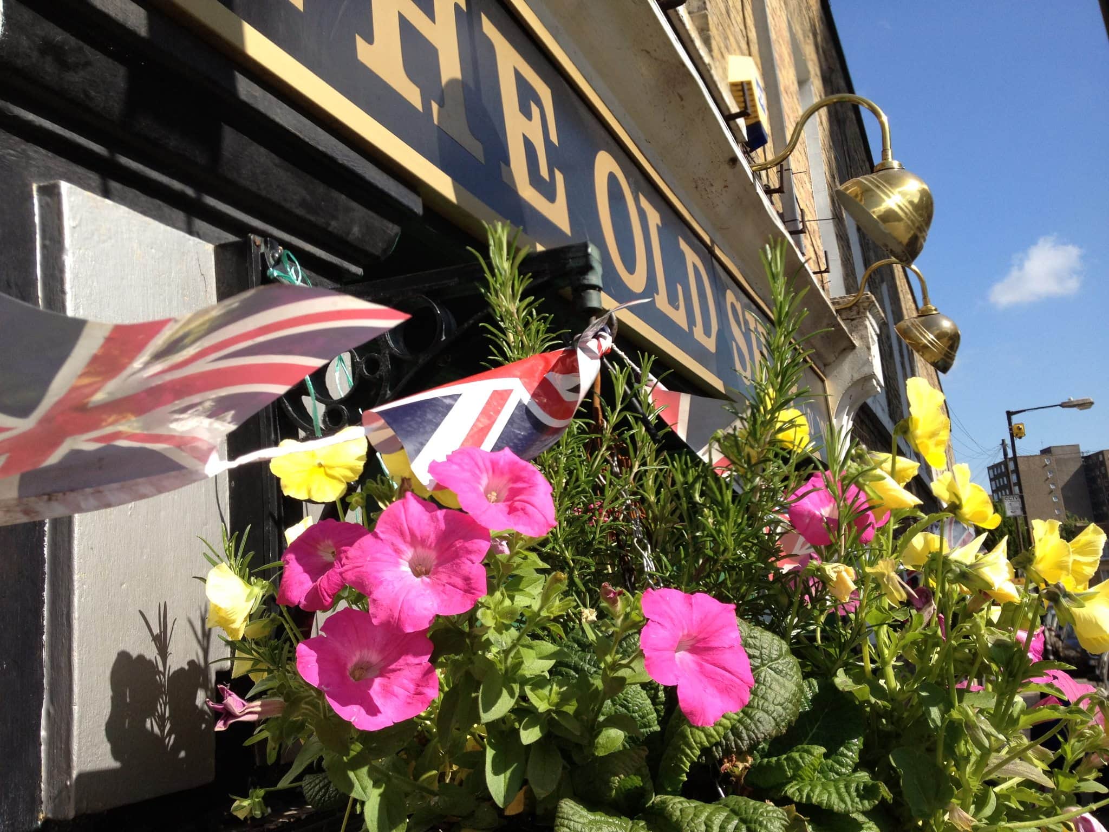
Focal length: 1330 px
**Question:** Let me know the depth of the union jack bunting flag at (488, 409). Report lengths in centimeters.
**Answer:** approx. 106.1 centimetres

**Question:** How do the spot at pixel (315, 483) and the brass wall lamp at (877, 191) compare, which is closer to the camera?
**Answer:** the spot at pixel (315, 483)

**Question:** Tell me how far into the scene the spot at pixel (511, 492) sits, measured from the camera. Report lengths in centimeters.
**Answer:** approx. 95.0 centimetres

**Question:** Give the depth of the spot at pixel (208, 516) relative to the camera. Report lengths in centimeters.
**Answer:** approx. 131.2 centimetres

**Question:** Range to the spot at pixel (1079, 605) in centimeters?
**Answer:** approx. 101.2 centimetres

**Question:** dist the brass wall lamp at (877, 191) to the union jack bunting flag at (488, 409) in centimeters?
**Answer:** approx. 214.5 centimetres

